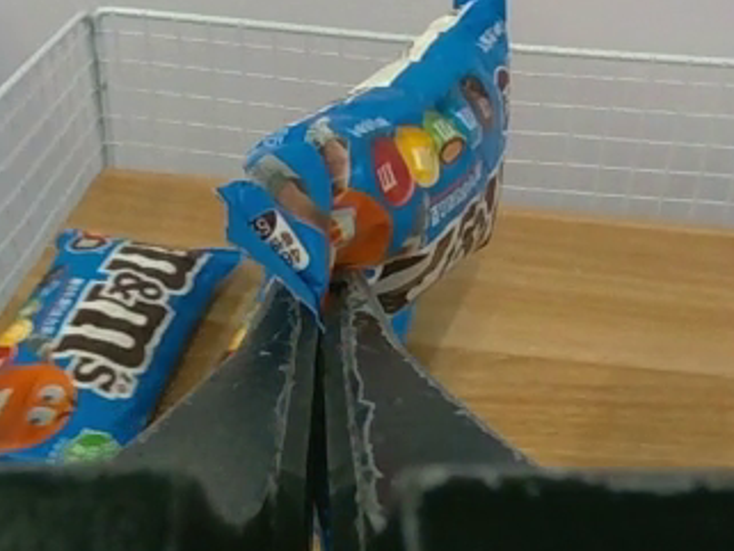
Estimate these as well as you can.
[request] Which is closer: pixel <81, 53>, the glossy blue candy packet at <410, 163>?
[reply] The glossy blue candy packet at <410, 163>.
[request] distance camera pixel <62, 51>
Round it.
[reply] Approximately 37cm.
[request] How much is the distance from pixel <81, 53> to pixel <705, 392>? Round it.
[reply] Approximately 26cm.
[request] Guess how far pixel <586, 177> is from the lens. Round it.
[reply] Approximately 40cm.
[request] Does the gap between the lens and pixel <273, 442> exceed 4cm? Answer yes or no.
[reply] Yes.
